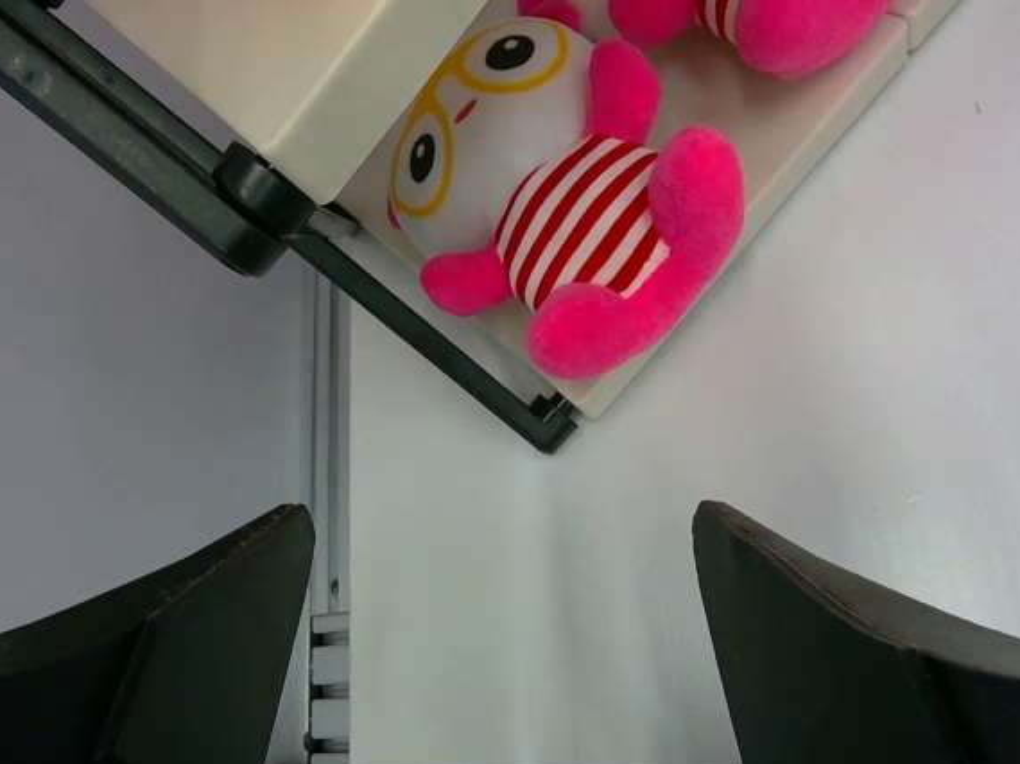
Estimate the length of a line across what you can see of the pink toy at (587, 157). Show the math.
True span ≈ 13.0 cm
Endpoints: (464, 314), (655, 72)
Span in pixels = sqrt((655 - 464)^2 + (314 - 72)^2) = 308 px
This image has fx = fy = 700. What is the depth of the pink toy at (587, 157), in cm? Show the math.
Depth = focal length * true span / span in pixels = 700 * 13.0 / 308 = 29.5 cm
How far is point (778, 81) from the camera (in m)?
0.334
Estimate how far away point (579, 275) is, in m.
0.281
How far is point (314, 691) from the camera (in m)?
0.418
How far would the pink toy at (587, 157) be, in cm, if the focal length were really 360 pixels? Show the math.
Depth = focal length * true span / span in pixels = 360 * 13.0 / 308 = 15.2 cm
